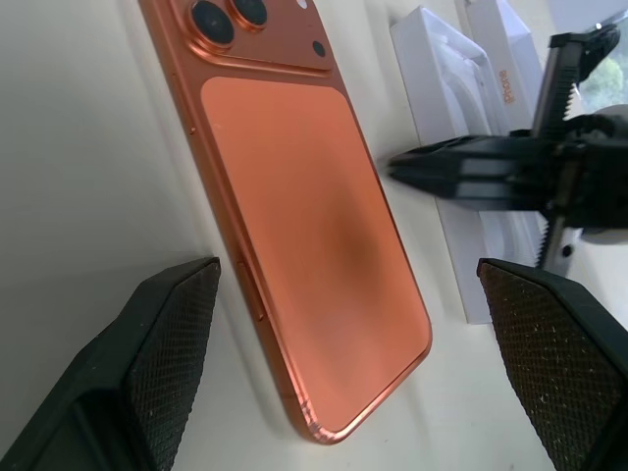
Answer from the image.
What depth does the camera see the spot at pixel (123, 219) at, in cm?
About 9.0 centimetres.

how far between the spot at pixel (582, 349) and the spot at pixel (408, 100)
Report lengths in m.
About 0.176 metres.

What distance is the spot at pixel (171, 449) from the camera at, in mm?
About 69 millimetres.

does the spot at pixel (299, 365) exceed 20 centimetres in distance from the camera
No.

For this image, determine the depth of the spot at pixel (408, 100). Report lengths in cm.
About 21.1 centimetres.

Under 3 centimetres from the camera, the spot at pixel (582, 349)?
No.

